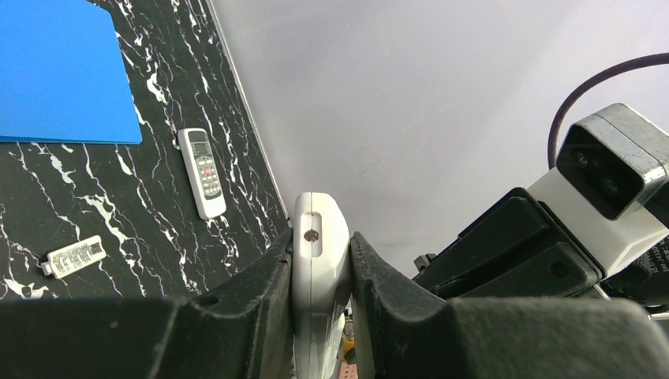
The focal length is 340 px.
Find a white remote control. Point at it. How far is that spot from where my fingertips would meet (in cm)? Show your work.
Where the fingertips would meet: at (322, 233), depth ≈ 14.9 cm
White remote control: at (193, 138), depth ≈ 49.4 cm
Ahead = object depth − fingertip depth = 49.4 − 14.9 = 34.5 cm
Right of the fingertips ≈ -19.3 cm
Down from the fingertips ≈ -9.6 cm
Straight-line distance = √(ahead² + right² + down²) = √(34.5² + (-19.3)² + (-9.6)²) = 40.7 cm
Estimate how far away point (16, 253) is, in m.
0.27
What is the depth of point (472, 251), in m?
0.18
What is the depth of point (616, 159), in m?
0.15
